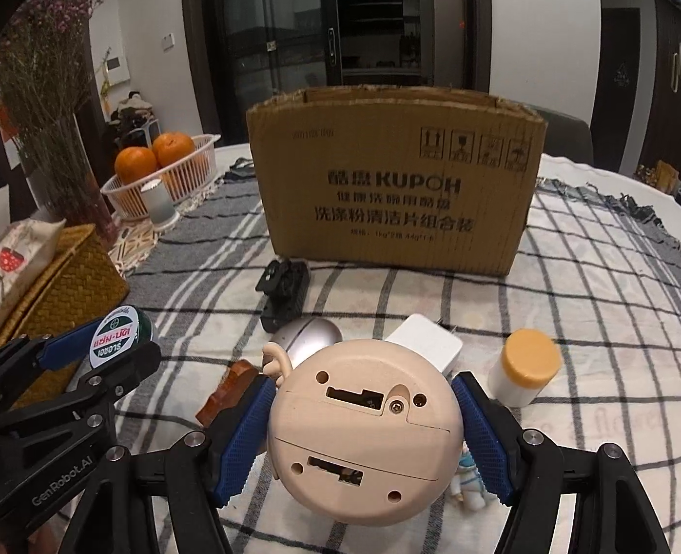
What depth would a depth sensor at the camera report for point (556,140)?
Answer: Looks like 56.2 cm.
At what distance from the camera does point (572,85) appear?
Answer: Its depth is about 90.2 cm.
Could you estimate how far point (548,358) is from the camera?
Answer: 14.6 cm, roughly.
which is nearer, point (175,457) or point (340,310)
Answer: Should be point (175,457).
Find the depth of point (580,323).
Answer: Roughly 20.2 cm.
